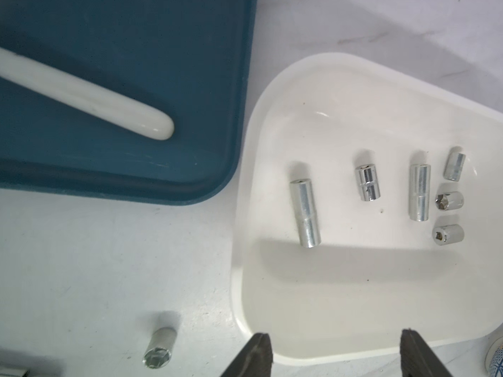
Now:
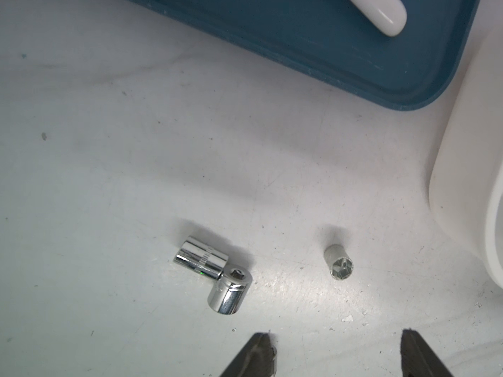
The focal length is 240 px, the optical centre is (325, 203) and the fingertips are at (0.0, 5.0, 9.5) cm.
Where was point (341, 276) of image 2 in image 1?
[159, 364]
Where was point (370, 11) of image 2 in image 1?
[126, 127]
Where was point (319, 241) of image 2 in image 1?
[144, 328]
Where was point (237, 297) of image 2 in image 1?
out of view
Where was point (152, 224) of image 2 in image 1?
out of view
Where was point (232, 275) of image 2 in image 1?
out of view
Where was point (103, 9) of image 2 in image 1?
out of view
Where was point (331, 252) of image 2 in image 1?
[155, 338]
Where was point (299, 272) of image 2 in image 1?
[126, 363]
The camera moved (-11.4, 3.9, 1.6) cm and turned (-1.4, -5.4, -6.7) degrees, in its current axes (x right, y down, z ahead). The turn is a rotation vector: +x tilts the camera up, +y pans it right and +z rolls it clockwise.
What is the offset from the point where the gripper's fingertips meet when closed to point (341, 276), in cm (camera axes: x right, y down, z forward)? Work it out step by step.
In image 1: (159, 364)
Lens distortion: small
Corrected for the turn = (159, 364) rotated by (1.4, 5.4, 6.7) degrees = (177, 329)
Disparity in x = 177 − 341 = -164 px
Pixels from centre = 177 − 325 = -148 px
Depth = (focal length × move right − pixels from centre × move ahead) ÷ disparity = (240 × (-11.4) − (-148) × 1.6) ÷ (-164) = (-2736 − (-236.8)) ÷ (-164) = -2499.2 ÷ (-164) = 15.2 cm
Right of the camera ≈ 1.0 cm
Down from the camera ≈ 4.3 cm
Offset = (right, down, depth) − fingertips = (1.0, 4.3, 15.2) − (0.0, 5.0, 9.5) = (1.0, -0.7, 5.7) cm
Is that point where the fingertips would close? no
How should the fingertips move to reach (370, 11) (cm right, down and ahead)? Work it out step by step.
In image 1: (126, 127)
Lens distortion: small
Corrected for the turn = (126, 127) rotated by (1.4, 5.4, 6.7) degrees = (170, 106)
Disparity in x = 170 − 370 = -200 px
Pixels from centre = 170 − 325 = -155 px
Depth = (focal length × move right − pixels from centre × move ahead) ÷ disparity = (240 × (-11.4) − (-155) × 1.6) ÷ (-200) = (-2736 − (-248)) ÷ (-200) = -2488 ÷ (-200) = 12.4 cm
Right of the camera ≈ 2.3 cm
Down from the camera ≈ -9.3 cm
Offset = (right, down, depth) − fingertips = (2.3, -9.3, 12.4) − (0.0, 5.0, 9.5) = (2.3, -14.3, 2.9) cm
Is that point where the fingertips would close? no
